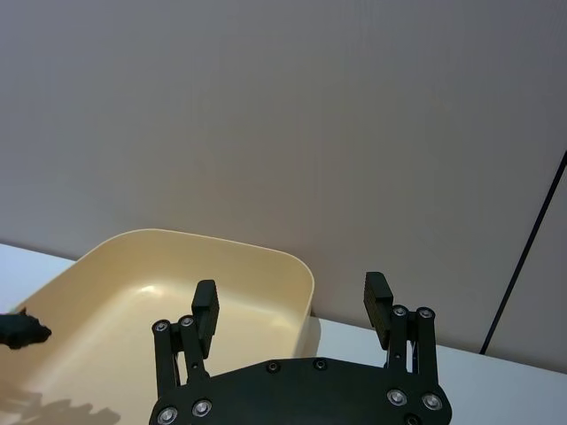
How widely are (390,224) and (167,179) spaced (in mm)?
228

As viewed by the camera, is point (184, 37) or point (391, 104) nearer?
point (391, 104)

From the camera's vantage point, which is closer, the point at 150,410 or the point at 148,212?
the point at 150,410

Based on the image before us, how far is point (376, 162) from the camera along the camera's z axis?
11.17 inches

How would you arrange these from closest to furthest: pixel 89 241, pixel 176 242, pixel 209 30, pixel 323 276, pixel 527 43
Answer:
pixel 527 43
pixel 209 30
pixel 323 276
pixel 176 242
pixel 89 241

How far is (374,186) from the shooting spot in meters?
0.295

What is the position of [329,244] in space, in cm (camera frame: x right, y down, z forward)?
(4.5, 3.1, 34.2)

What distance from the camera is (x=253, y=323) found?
0.381m

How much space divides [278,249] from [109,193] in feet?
0.694

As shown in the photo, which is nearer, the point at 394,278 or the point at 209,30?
the point at 209,30

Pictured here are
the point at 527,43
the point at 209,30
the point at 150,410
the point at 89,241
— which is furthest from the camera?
the point at 89,241

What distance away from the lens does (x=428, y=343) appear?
0.138 meters

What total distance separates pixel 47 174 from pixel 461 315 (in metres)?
0.492

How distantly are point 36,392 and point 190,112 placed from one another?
0.291 meters

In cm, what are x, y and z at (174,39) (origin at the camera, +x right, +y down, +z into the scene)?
(-8.9, -14.3, 28.5)

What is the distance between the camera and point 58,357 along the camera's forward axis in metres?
0.339

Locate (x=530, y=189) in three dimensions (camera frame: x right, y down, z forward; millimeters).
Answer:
(183, -18, 255)

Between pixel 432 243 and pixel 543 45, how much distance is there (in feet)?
0.528

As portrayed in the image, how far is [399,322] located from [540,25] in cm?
20.1

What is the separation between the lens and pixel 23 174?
0.439 m

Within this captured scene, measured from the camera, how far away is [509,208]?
0.876 ft

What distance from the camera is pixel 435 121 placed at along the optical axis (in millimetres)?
253

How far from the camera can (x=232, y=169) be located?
1.093 feet
